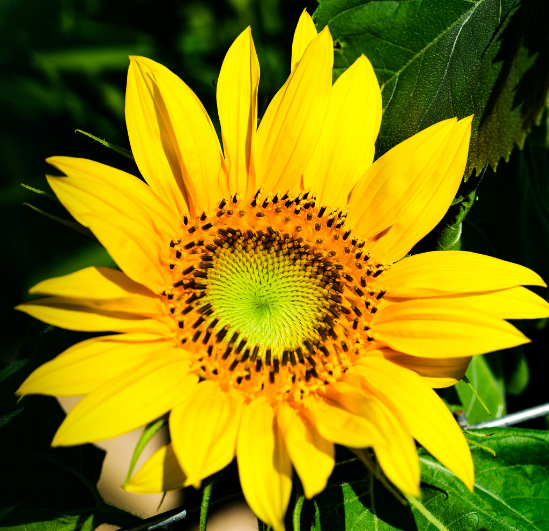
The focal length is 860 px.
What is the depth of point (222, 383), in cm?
24.2
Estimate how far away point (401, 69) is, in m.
0.256
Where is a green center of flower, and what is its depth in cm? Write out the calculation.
Location: (267, 292)
Edge pixels: (212, 256), (318, 324)
Size in pixels = √((318 - 212)² + (324 - 256)²) = 126 px
Physical size ≈ 3.9 cm
Depth = focal length · physical size / size in pixels = 860 · 3.9 / 126 = 26.6 cm
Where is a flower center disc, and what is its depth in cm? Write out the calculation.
Location: (272, 295)
Edge pixels: (172, 275), (372, 315)
Size in pixels = √((372 - 172)² + (315 - 275)²) = 204 px
Physical size ≈ 6.3 cm
Depth = focal length · physical size / size in pixels = 860 · 6.3 / 204 = 26.6 cm
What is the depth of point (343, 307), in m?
0.264
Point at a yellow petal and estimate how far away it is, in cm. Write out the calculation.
Location: (238, 110)
Edge pixels: (240, 34), (240, 193)
Size in pixels = 193 - 34 = 159 px
Physical size ≈ 4.5 cm
Depth = focal length · physical size / size in pixels = 860 · 4.5 / 159 = 24.3 cm
